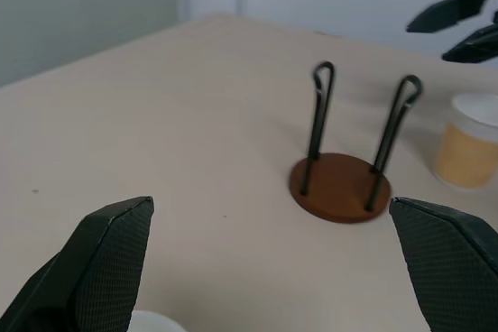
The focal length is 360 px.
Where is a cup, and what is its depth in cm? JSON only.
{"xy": [483, 133], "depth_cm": 31.8}
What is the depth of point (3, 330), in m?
0.056
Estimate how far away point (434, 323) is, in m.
0.081
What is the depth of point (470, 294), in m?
0.069
